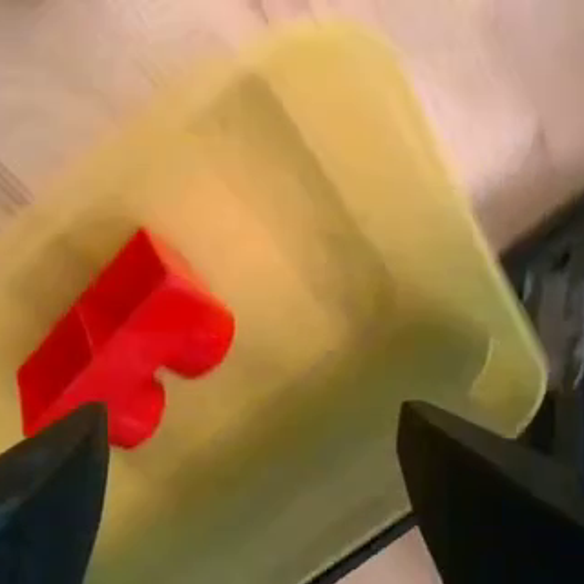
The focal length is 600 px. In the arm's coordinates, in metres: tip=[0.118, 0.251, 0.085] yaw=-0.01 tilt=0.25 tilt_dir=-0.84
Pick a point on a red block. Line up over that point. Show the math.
Red block: at (128, 338)
Going straight down, the gripper lands at: (204, 268)
Gap right in the picture: about -0.023 m
Gap up in the picture: about -0.009 m
Picture right, in the arm's axes = (cos(yaw), sin(yaw)) = (cos(-0.01), sin(-0.01)) = (1.000, -0.010)
Picture up, in the arm's axes = (-sin(yaw), cos(yaw)) = (0.010, 1.000)
Move = gap right * picture right + gap up * picture up = -0.023 * (1.000, -0.010) + (-0.009) * (0.010, 1.000) = (-0.023, -0.009) m
Goal = tip + move = (0.118, 0.251) + (-0.023, -0.009) = (0.095, 0.242) m
Distance to move = sqrt((-0.023)^2 + (-0.009)^2) = 0.025 m
Lined up before moving (within 0.02 m)? 0.025 >= 0.02, so no
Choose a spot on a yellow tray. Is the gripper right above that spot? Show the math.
Yellow tray: at (393, 238)
Going straight down, the gripper lands at: (204, 268)
Gap right in the picture: about 0.061 m
Gap up in the picture: about 0.002 m
Picture right, in the arm's axes = (cos(yaw), sin(yaw)) = (cos(-0.01), sin(-0.01)) = (1.000, -0.010)
Picture up, in the arm's axes = (-sin(yaw), cos(yaw)) = (0.010, 1.000)
Move = gap right * picture right + gap up * picture up = 0.061 * (1.000, -0.010) + 0.002 * (0.010, 1.000) = (0.061, 0.001) m
Goal = tip + move = (0.118, 0.251) + (0.061, 0.001) = (0.179, 0.252) m
Distance to move = sqrt(0.061^2 + 0.001^2) = 0.061 m
Lined up (within 0.02 m)? 0.061 >= 0.02, so no
